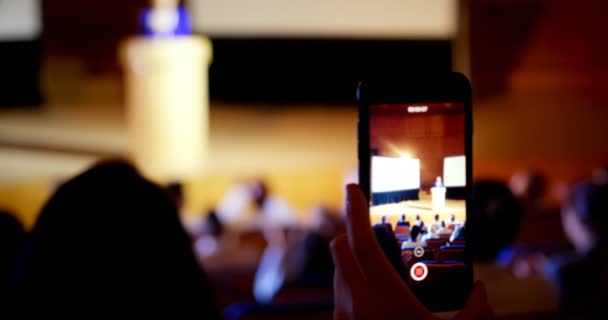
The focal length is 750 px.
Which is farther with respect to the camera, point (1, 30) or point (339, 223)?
point (1, 30)

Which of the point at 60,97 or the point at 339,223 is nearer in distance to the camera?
the point at 339,223

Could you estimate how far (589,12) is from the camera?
266 inches

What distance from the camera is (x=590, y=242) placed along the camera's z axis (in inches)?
87.8

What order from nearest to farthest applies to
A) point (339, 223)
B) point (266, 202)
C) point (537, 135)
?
point (339, 223) < point (266, 202) < point (537, 135)

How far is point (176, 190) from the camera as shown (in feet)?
11.7

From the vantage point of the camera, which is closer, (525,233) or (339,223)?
(339,223)

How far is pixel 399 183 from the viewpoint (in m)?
0.76

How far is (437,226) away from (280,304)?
3.45 feet

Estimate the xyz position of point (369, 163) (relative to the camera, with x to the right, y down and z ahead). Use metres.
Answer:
(0.07, 0.00, 0.76)

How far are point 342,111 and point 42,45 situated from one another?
2839mm

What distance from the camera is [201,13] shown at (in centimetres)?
676

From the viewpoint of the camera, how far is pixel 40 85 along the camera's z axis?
6.61 metres

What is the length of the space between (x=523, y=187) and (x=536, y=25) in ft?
14.5

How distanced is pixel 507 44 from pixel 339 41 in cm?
157

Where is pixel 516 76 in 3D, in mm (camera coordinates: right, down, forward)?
(1976, -776, 6938)

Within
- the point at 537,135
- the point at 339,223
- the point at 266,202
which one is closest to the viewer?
the point at 339,223

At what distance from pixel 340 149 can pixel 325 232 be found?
3092mm

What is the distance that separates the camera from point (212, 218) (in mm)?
4992

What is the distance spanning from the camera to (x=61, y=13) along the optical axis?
659 cm

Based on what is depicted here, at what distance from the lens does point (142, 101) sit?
6.48 meters

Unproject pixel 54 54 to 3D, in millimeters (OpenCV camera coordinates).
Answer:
(-2193, -927, 6559)

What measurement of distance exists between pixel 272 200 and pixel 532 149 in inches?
101
